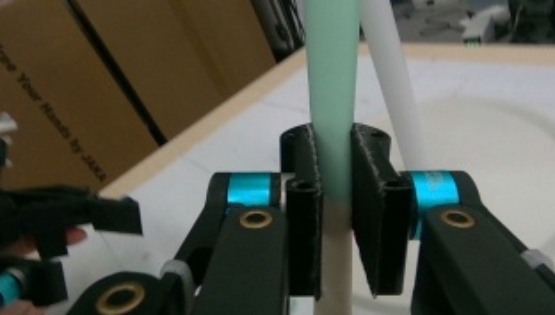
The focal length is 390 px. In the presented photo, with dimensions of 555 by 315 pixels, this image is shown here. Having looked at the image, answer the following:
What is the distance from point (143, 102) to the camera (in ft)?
6.094

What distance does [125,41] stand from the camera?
1.746 meters

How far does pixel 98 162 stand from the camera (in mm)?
1825

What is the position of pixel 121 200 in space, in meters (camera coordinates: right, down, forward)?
(-0.106, 0.029, 0.269)

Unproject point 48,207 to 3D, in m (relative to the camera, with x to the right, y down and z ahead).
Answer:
(-0.152, 0.033, 0.263)

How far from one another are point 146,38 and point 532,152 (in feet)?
5.924

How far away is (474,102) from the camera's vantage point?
32.4 centimetres

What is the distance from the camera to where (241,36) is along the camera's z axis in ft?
6.683

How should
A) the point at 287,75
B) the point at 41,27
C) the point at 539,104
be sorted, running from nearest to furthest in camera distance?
the point at 539,104 < the point at 287,75 < the point at 41,27

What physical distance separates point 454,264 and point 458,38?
82.67 inches

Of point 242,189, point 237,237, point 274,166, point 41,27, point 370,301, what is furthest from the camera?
point 41,27

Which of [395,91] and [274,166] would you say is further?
[274,166]

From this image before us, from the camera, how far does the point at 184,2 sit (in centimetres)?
183.4

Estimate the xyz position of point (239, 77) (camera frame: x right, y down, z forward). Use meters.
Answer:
(-0.205, -0.434, 2.087)

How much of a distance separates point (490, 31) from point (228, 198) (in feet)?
5.951

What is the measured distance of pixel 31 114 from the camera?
1.637 m

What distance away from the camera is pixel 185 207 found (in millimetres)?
393

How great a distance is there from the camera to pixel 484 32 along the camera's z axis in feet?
4.953

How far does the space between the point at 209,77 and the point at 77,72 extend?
601 millimetres

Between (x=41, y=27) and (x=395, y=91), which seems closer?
(x=395, y=91)

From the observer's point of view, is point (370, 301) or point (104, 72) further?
point (104, 72)

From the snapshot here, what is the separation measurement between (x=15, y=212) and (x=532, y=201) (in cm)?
32.6

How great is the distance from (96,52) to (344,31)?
1.868 meters
